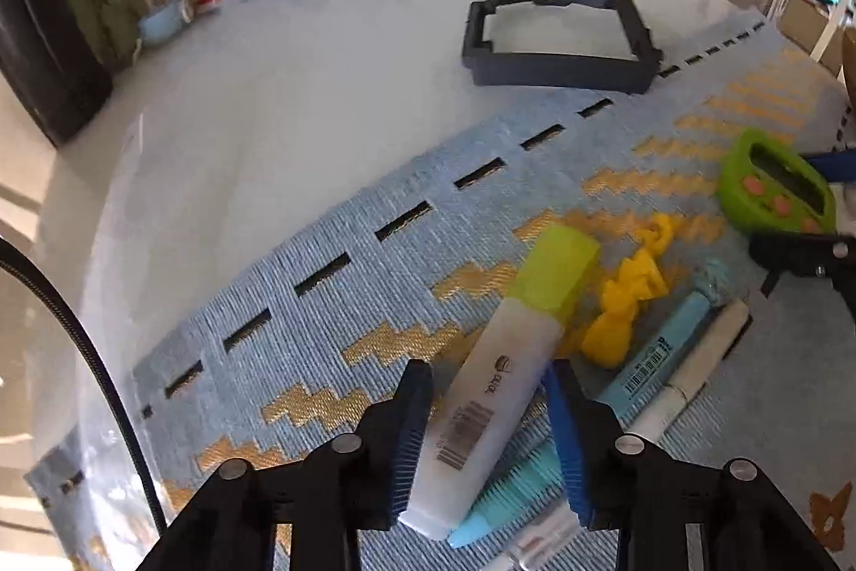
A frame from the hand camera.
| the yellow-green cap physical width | 2.2cm. |
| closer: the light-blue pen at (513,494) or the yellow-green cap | The light-blue pen. |
